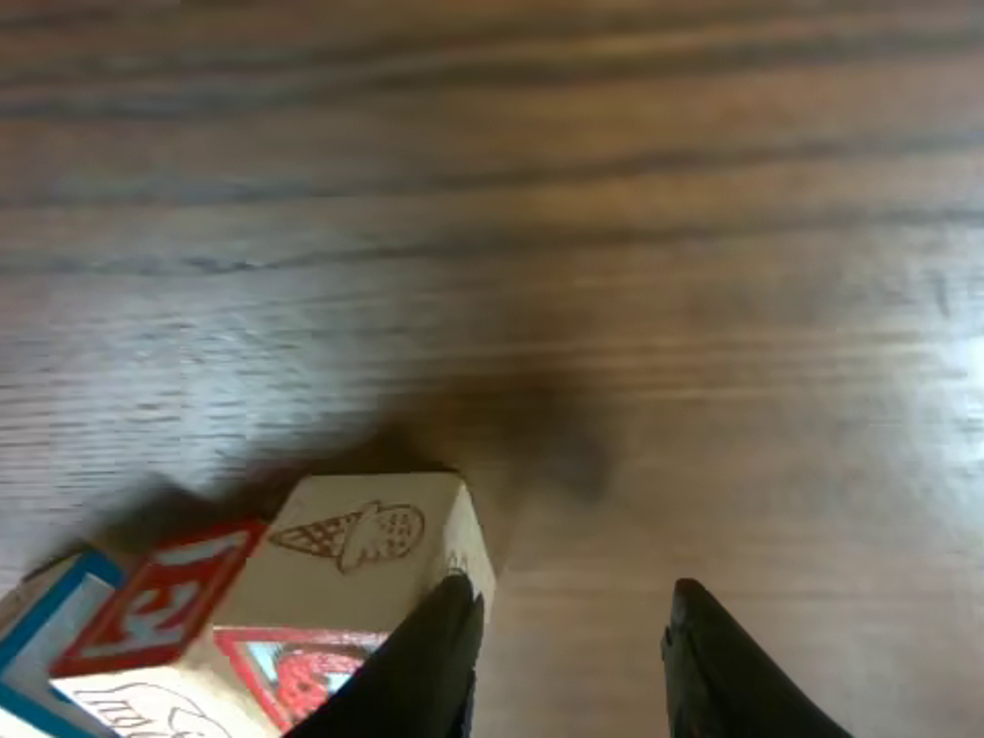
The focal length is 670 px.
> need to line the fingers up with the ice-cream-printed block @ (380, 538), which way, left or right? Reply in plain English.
The ice-cream-printed block @ (380, 538) lies to the gripper's left.
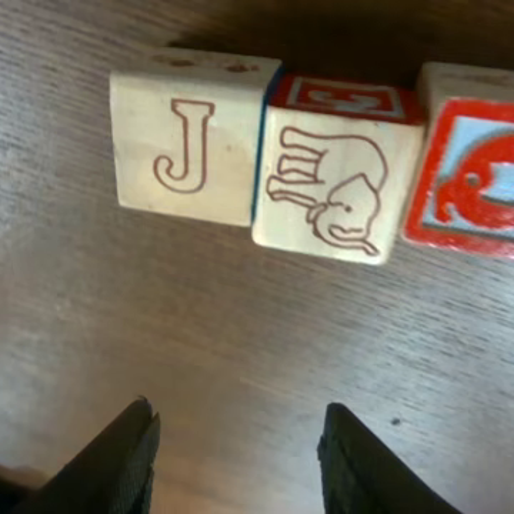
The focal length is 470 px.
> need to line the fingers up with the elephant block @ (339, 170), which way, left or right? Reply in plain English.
The elephant block @ (339, 170) lies to the gripper's right.
